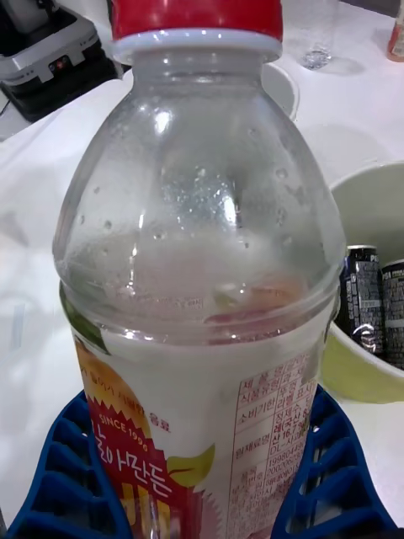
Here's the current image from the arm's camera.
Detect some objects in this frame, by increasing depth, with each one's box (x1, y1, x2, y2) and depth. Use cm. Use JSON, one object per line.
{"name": "black can", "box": [336, 245, 385, 358], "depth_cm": 29.9}
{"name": "white bowl", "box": [322, 163, 404, 403], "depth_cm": 32.4}
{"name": "clear plastic cup", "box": [284, 0, 339, 70], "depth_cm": 70.4}
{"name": "black gray machine", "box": [0, 0, 117, 121], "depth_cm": 204.6}

